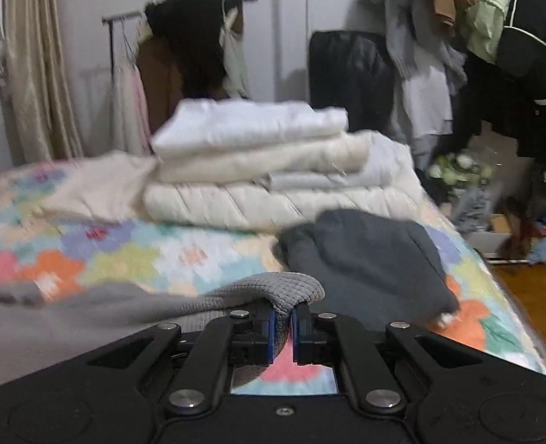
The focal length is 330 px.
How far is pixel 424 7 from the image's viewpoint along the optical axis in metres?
0.869

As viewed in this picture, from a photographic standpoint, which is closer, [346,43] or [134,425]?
[134,425]

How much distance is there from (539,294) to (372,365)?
166.6 centimetres

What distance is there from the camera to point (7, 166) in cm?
131.7

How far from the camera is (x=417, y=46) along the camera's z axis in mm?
991

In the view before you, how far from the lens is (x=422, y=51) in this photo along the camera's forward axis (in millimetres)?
992

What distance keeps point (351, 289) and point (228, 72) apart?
99.1 cm

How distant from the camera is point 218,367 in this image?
68 mm

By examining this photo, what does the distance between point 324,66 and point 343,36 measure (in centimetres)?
13.5

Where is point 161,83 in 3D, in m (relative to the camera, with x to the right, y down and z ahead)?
(-0.429, -0.527, 1.142)

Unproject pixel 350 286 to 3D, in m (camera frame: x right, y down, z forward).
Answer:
(0.092, 0.078, 0.388)

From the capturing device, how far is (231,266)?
473mm

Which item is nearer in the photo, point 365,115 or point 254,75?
point 365,115

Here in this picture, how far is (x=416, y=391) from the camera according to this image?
0.202 feet

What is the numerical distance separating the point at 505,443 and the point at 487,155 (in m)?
1.514

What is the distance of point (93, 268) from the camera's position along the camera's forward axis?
0.466 meters

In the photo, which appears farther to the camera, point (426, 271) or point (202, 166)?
point (202, 166)

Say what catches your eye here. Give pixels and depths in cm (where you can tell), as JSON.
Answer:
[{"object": "flowered bedspread", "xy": [147, 256], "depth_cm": 49.7}, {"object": "light grey knit garment", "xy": [80, 310]}, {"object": "crowded clothes rack", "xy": [505, 28], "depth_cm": 76.7}, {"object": "folded dark grey garment", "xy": [371, 260], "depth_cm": 41.9}]
